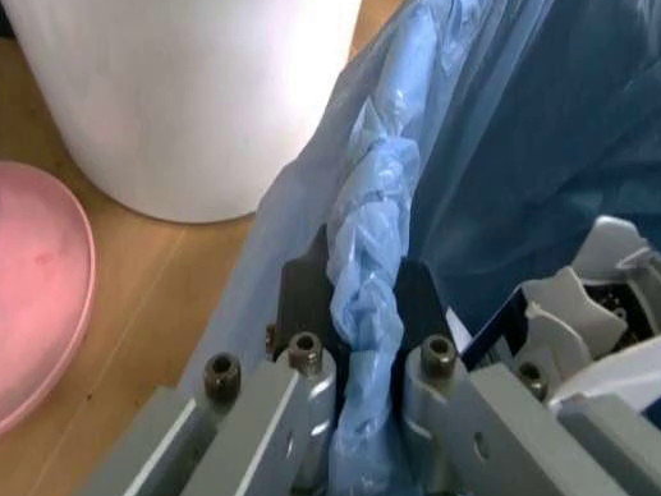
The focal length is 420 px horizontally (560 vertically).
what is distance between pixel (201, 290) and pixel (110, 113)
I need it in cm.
15.2 cm
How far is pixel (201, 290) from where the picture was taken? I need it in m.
0.423 m
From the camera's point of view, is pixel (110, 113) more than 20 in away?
no
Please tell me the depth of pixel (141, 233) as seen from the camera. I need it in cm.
43.3 cm
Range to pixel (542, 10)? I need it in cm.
17.1 cm
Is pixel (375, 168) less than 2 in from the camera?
no
